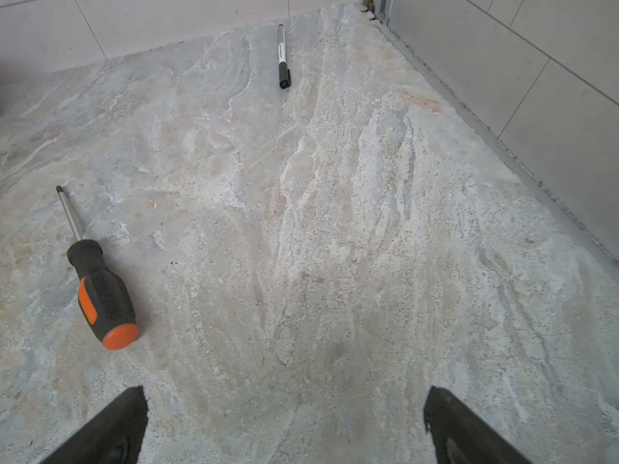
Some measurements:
Sliding the camera sideways to centre the screwdriver located at <98, 284>, which way should it move, left or right? Left
If the screwdriver located at <98, 284> were mistakenly moved to exactly where the black marker located at <282, 58> is, would it shift to the left or right? Right
If the true camera distance of the black marker located at <282, 58> were mistakenly recorded as the distance of the screwdriver located at <98, 284>, would the recorded value for the screwdriver located at <98, 284> be too low or too high? Too high
